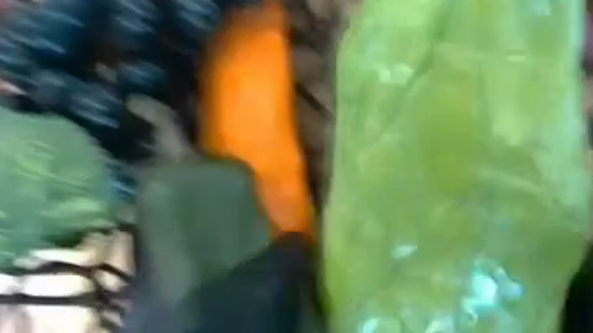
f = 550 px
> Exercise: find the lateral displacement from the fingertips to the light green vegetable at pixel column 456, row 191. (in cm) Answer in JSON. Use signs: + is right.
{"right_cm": 0.3}
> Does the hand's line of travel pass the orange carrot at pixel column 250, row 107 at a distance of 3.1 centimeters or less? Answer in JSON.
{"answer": false}
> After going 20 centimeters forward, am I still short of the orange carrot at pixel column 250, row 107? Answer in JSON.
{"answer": false}
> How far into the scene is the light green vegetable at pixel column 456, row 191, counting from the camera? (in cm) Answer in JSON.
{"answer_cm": 8.6}
